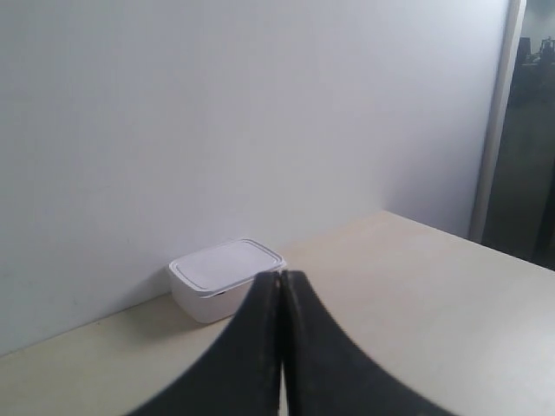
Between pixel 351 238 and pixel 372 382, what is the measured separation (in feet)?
3.082

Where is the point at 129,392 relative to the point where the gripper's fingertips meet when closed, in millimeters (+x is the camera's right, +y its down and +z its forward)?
(-191, 232, 439)

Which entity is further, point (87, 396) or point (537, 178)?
point (537, 178)

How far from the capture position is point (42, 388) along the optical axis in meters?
0.562

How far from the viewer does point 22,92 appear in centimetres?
54.0

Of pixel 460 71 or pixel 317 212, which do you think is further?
pixel 460 71

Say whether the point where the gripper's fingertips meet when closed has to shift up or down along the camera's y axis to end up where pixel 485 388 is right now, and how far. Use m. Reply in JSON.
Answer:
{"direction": "down", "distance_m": 0.230}

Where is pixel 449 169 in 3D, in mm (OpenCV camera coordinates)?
(531, -59, 1312)

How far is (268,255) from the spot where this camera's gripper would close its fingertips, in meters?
0.665

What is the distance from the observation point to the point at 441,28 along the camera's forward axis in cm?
106.7

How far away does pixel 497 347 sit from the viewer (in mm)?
641

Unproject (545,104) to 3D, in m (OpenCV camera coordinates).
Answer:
(1.042, -0.326, 1.665)

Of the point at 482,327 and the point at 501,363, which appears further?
the point at 482,327

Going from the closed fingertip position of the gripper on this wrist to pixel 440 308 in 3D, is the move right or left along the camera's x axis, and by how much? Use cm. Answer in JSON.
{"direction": "right", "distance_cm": 27.9}

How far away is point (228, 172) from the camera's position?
0.777 meters

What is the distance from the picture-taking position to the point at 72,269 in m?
0.646

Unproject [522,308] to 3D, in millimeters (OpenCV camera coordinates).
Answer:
(420, 203, 735)

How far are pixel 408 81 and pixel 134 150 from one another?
0.696 meters

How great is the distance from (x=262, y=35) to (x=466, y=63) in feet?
2.339

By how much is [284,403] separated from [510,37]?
123.2 centimetres

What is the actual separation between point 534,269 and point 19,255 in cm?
91.0

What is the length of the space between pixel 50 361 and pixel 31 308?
81 millimetres

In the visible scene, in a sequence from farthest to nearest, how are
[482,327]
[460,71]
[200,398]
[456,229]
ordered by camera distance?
[456,229], [460,71], [482,327], [200,398]

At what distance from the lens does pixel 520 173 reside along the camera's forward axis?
171.6 cm

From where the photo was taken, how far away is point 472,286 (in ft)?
2.624

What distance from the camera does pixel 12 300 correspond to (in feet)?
1.981

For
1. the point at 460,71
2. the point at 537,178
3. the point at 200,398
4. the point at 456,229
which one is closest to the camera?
the point at 200,398
